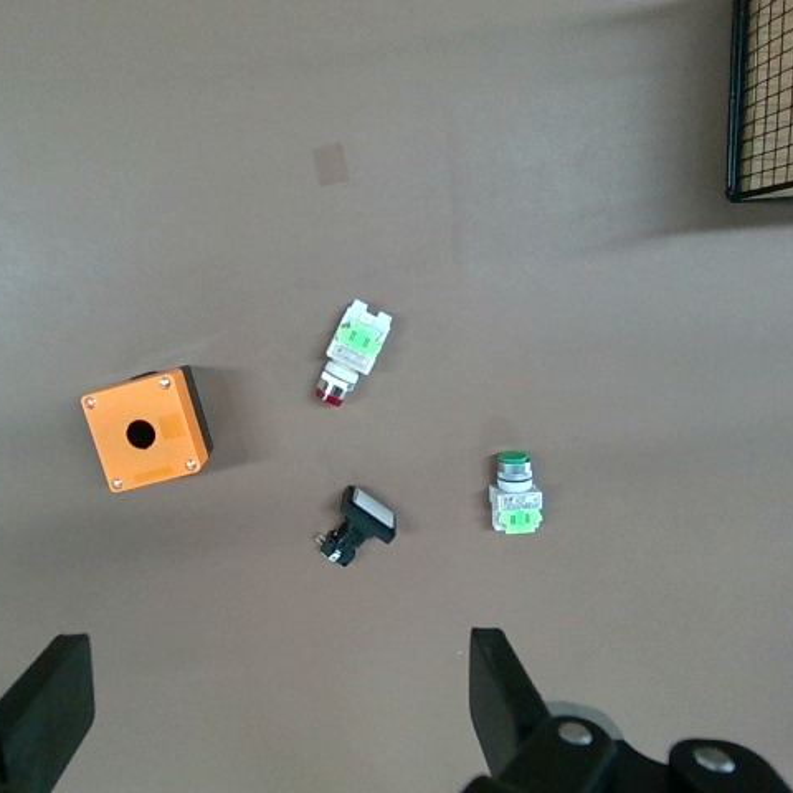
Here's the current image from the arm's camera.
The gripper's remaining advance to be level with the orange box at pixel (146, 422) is 12 in.
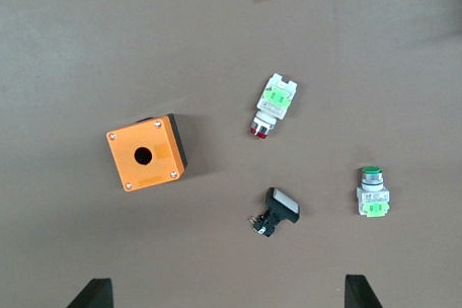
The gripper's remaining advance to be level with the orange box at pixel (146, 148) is 12 in.
